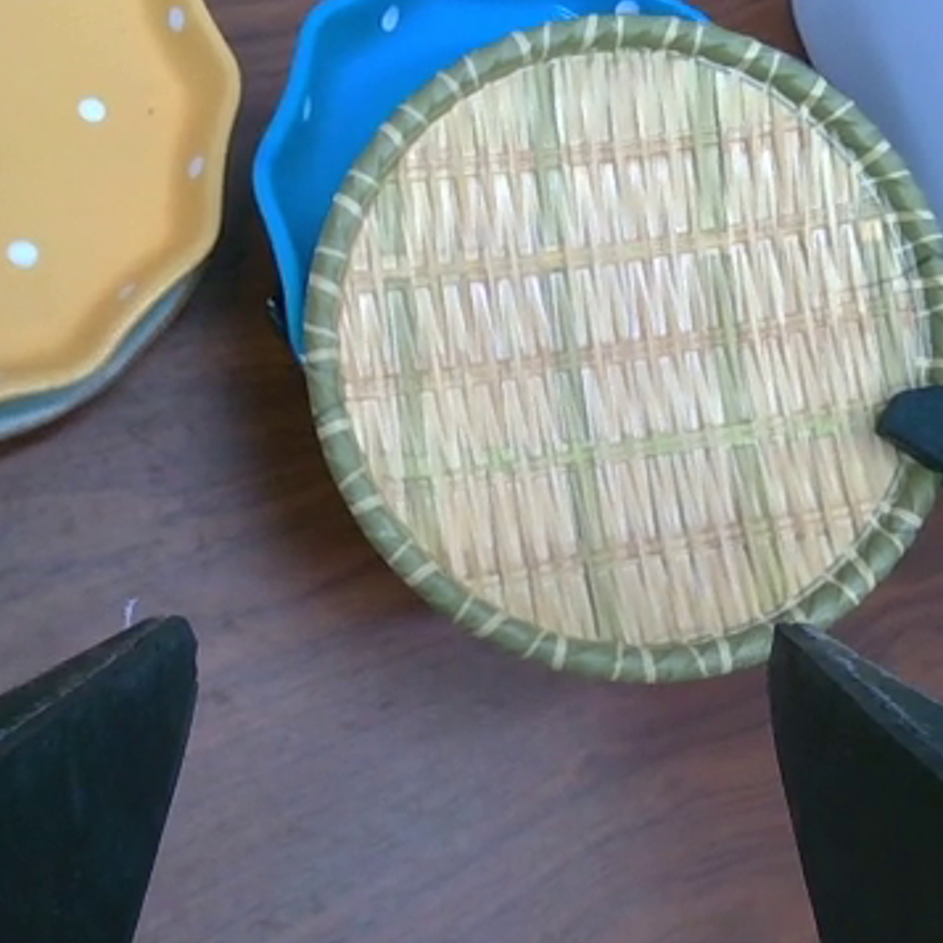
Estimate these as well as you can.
> Which direction and how far sideways to align the fingertips with the blue plate at x=371, y=46?
(A) right by 3.9 cm (B) left by 3.9 cm
B
> Is the blue plate at x=371, y=46 still farther away than 44 cm along the line the tool tip is pointing?
(A) Yes (B) No
B
